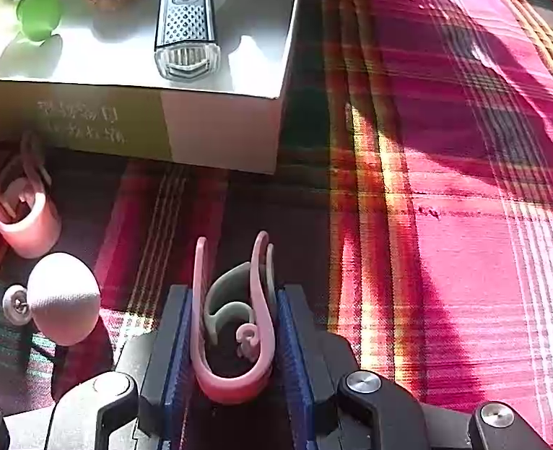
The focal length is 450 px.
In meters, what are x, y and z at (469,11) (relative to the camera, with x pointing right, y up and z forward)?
(0.130, 0.135, 0.247)

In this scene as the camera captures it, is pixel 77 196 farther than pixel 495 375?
Yes

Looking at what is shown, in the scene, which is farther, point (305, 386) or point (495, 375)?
point (495, 375)

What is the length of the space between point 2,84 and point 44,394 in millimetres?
108

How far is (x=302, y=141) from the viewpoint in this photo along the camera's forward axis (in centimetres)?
16.9

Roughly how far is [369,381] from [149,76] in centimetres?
16.2

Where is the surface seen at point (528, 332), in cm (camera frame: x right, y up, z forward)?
(8.4, -3.7, 12.7)

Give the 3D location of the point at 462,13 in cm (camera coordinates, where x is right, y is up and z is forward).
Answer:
(12.3, 13.1, 24.4)

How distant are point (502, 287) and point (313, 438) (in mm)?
96

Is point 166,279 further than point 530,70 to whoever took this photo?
No

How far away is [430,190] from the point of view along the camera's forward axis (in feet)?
0.521

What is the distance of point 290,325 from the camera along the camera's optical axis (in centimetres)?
10.1

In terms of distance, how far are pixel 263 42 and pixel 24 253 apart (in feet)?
0.479

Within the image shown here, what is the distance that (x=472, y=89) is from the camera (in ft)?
0.643

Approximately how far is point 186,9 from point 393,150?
0.364ft

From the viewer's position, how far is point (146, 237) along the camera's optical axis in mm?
142

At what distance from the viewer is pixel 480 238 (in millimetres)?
147

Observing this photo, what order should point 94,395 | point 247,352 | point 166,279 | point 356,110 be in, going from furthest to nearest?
point 356,110 → point 166,279 → point 247,352 → point 94,395

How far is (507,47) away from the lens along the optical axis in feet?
0.733

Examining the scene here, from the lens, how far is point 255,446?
0.352ft

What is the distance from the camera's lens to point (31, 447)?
63 mm

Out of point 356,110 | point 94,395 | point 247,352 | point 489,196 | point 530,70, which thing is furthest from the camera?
point 530,70

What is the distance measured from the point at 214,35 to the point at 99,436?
0.516 ft
